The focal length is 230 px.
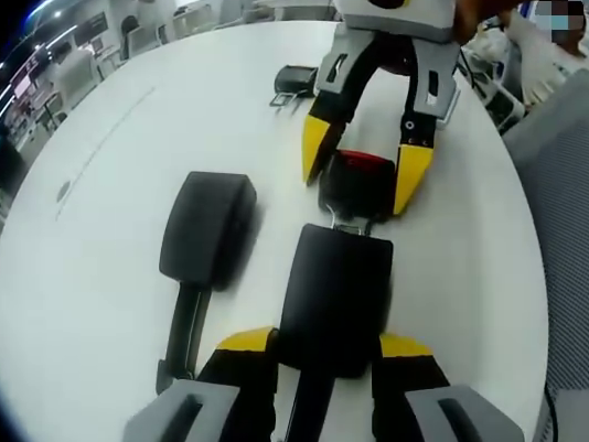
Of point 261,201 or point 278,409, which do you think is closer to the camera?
point 278,409

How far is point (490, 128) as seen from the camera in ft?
0.704

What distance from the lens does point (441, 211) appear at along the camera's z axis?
0.156 meters

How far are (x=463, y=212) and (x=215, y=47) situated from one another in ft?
1.952

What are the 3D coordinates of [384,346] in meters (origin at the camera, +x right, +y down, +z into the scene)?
(0.038, 0.055, 0.086)

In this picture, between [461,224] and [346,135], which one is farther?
[346,135]

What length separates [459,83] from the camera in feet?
0.932

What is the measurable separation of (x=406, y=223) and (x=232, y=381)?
14.5cm

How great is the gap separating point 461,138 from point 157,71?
0.622 meters

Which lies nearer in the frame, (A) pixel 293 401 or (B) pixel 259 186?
(A) pixel 293 401

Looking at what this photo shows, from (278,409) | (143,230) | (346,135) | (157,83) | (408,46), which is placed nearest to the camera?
(278,409)

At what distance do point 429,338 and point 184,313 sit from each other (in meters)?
0.149

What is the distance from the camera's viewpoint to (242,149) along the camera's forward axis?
20.5cm

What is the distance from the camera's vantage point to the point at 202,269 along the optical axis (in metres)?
0.127

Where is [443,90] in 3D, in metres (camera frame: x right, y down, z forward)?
(0.096, -0.088, 0.115)

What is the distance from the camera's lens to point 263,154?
0.198 metres

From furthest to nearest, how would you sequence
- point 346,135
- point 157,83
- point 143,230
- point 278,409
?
1. point 157,83
2. point 346,135
3. point 143,230
4. point 278,409

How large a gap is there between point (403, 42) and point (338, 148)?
0.110 m

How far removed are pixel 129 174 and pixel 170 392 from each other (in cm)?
23.3

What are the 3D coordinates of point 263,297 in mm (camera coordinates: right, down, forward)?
(-19, 45, 135)

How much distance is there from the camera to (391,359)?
0.076m

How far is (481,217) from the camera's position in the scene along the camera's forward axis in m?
0.149

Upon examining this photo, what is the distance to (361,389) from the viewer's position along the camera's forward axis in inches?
3.98
